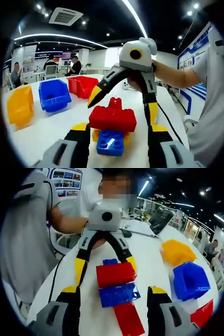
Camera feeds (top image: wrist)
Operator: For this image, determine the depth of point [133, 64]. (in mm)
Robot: Around 165 mm.
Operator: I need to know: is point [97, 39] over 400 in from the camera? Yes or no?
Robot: no
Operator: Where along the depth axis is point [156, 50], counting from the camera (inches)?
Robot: Point [156, 50] sits about 5.7 in away.
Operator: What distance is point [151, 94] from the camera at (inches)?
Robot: It's about 5.3 in away.
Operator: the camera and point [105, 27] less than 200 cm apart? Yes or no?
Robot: no
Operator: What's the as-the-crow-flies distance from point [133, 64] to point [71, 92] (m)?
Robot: Roughly 0.346 m.
